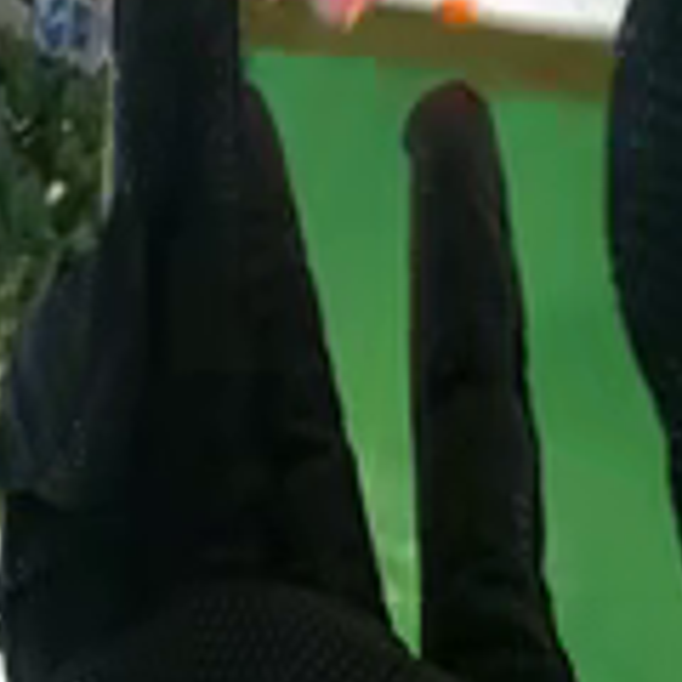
foreground pick, the surface at <565, 593> vs the surface at <71, 127>: the surface at <565, 593>
